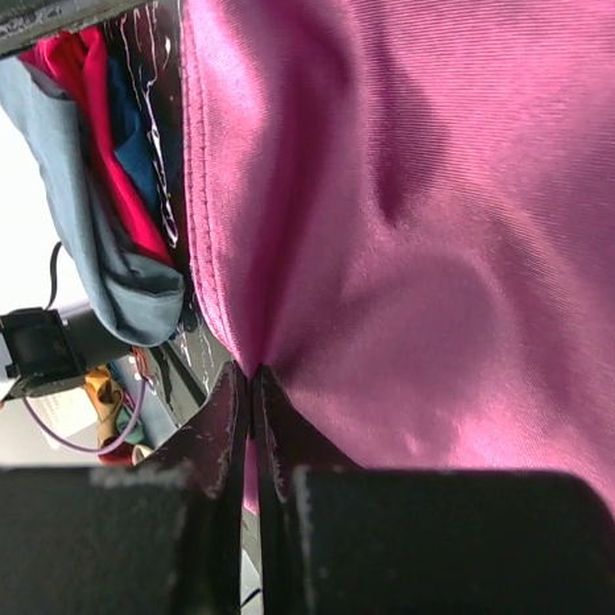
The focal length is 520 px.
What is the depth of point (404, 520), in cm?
3.1
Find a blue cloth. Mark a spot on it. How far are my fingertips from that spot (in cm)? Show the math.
Where the fingertips would meet: at (251, 371), depth: about 14.9 cm
Blue cloth: at (133, 149), depth: about 31.2 cm
Forward = object depth - fingertip depth = 31.2 - 14.9 = 16.3 cm
Right of the fingertips: about -7.3 cm
Down from the fingertips: about -11.3 cm
Total distance = sqrt(forward^2 + right^2 + down^2) = sqrt(16.3^2 + (-7.3)^2 + (-11.3)^2) = 21.1 cm
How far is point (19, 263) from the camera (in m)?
0.82
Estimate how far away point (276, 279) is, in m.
0.13
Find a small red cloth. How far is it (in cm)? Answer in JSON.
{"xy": [74, 60], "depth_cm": 29.9}
